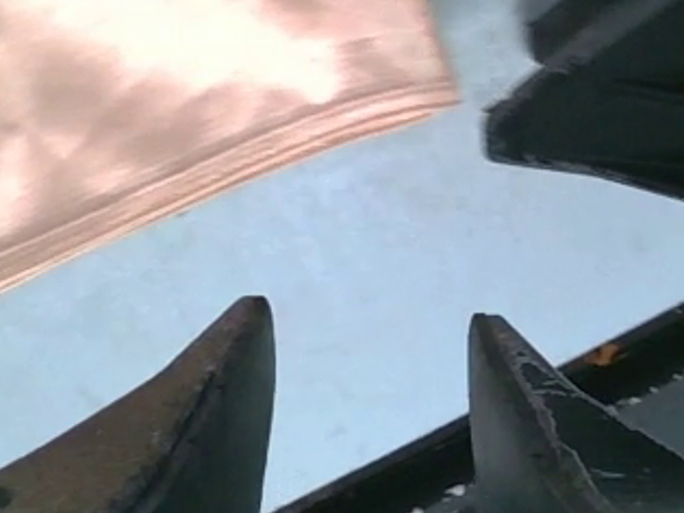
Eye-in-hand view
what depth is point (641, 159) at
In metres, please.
About 0.214 metres.
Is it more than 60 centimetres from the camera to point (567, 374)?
No.
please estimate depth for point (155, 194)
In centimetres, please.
About 25.8 centimetres.
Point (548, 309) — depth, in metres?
About 0.319 metres.
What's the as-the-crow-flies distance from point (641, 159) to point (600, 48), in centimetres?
About 2.7 centimetres.
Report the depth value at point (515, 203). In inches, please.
About 11.7 inches.
